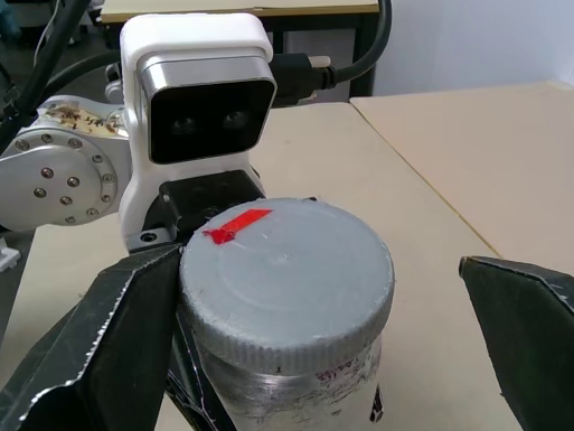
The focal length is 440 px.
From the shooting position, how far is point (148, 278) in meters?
0.076

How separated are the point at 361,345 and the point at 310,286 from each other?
0.052 feet

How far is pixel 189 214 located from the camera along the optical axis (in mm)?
154

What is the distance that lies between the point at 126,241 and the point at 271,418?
0.298ft

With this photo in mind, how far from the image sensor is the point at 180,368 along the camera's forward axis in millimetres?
112

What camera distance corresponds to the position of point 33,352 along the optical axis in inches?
2.40

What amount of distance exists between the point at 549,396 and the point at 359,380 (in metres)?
0.040

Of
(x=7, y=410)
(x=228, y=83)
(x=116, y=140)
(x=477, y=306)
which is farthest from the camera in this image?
(x=116, y=140)

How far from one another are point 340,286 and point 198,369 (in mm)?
43

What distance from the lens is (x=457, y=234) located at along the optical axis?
40.6 centimetres

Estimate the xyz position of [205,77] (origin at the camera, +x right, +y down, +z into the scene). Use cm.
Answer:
(-2.4, -4.1, 13.2)

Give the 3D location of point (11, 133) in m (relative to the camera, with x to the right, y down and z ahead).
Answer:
(-0.106, -0.031, 0.171)

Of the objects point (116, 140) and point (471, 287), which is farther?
point (116, 140)

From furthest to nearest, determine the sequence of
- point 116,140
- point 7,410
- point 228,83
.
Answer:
point 116,140
point 228,83
point 7,410

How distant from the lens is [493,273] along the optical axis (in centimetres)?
8.7

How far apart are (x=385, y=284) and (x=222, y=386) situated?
4.3 centimetres

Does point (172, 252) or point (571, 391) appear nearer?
point (571, 391)

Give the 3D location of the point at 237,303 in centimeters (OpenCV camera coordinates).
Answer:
(-1.0, 1.8, 8.9)

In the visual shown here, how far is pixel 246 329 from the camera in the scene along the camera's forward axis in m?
0.085

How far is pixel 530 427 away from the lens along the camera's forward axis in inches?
2.96

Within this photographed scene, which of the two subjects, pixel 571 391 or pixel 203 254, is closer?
pixel 571 391

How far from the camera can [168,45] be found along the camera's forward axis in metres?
0.132

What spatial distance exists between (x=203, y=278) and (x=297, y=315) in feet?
0.073
